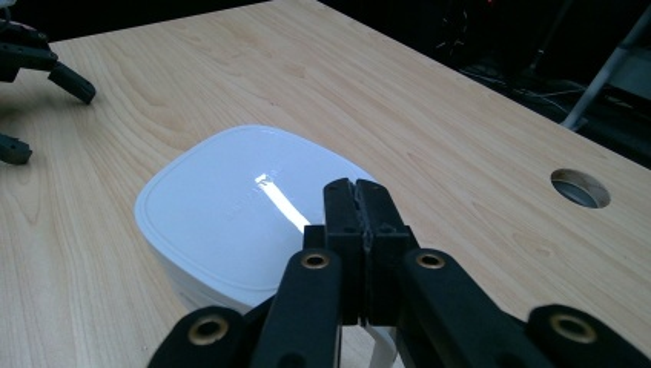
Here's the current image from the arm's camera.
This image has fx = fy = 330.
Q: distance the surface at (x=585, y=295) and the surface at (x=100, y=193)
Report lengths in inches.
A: ~14.7 inches
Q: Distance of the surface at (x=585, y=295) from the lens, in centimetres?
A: ~23.2 centimetres
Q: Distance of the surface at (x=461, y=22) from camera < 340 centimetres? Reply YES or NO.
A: YES
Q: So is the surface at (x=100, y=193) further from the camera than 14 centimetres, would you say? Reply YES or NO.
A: YES
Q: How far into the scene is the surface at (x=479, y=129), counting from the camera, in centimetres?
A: ~36.1 centimetres
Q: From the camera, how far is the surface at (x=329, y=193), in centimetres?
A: ~9.6 centimetres
